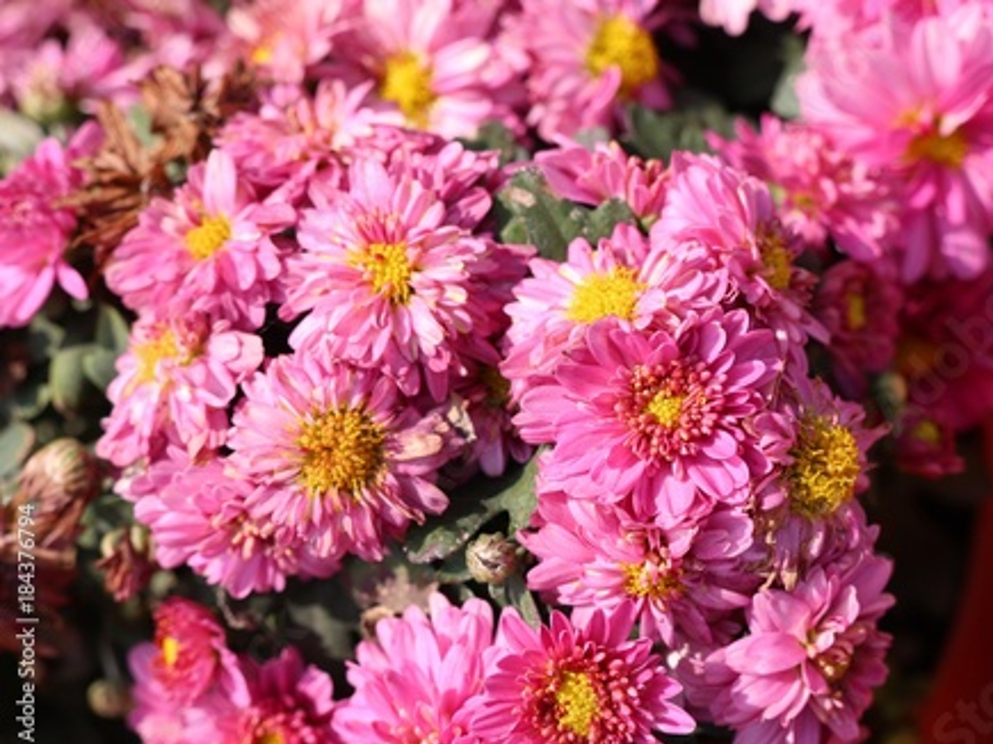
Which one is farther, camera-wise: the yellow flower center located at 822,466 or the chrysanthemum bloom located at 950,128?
The chrysanthemum bloom
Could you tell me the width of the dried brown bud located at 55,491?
17 millimeters
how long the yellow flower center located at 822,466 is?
20 millimeters
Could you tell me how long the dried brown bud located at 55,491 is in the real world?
27 millimeters
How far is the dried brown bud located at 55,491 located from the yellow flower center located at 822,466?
181 millimeters
